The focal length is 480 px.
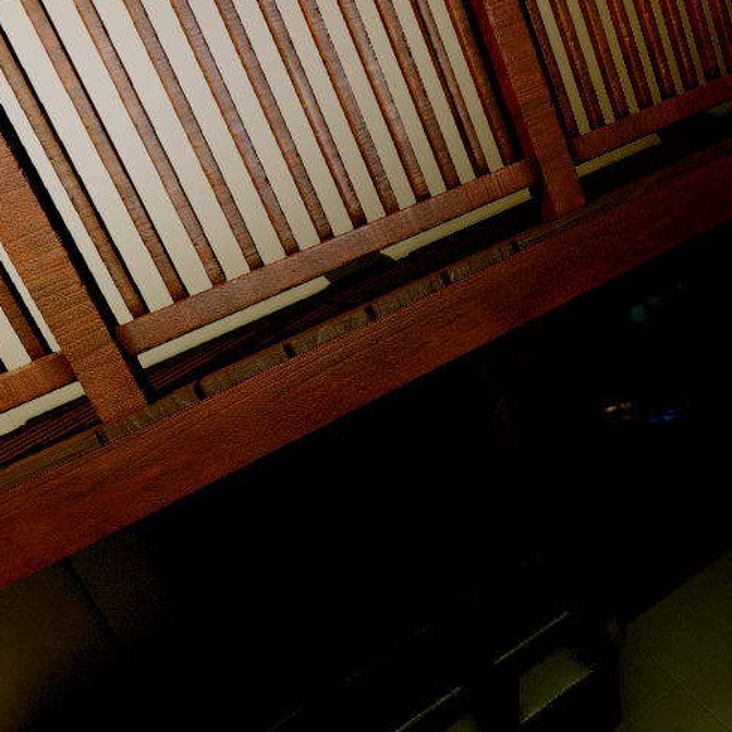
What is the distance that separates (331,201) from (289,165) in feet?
4.92

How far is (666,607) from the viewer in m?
3.43

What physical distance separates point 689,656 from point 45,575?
3715 mm

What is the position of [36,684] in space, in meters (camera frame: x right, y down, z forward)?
(-1.56, 1.50, 2.55)

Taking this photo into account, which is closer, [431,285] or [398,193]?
[431,285]

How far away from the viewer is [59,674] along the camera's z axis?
2.56 m

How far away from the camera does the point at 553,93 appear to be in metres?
1.17

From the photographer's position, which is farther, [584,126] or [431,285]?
[584,126]

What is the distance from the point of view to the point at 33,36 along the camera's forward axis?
83.5 inches

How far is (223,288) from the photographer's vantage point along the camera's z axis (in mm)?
1047

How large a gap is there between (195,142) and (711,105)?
4.58 feet

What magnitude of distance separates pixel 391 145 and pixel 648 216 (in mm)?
1638

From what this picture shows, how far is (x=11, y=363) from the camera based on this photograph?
2.31 metres

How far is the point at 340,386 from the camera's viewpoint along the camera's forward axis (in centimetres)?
112

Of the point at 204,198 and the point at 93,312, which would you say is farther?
the point at 204,198

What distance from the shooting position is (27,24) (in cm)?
211

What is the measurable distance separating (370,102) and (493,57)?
1509 mm

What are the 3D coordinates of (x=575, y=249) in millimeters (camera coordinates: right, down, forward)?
(552, -310, 1198)

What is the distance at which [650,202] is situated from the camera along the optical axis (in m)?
1.23

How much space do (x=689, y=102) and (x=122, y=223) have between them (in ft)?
7.63

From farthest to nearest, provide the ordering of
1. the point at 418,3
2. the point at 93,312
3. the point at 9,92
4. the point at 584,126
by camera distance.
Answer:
1. the point at 584,126
2. the point at 9,92
3. the point at 418,3
4. the point at 93,312

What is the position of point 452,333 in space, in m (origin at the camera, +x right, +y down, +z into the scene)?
(0.22, -0.09, 1.16)

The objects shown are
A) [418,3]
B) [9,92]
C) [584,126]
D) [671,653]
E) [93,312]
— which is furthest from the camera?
[671,653]
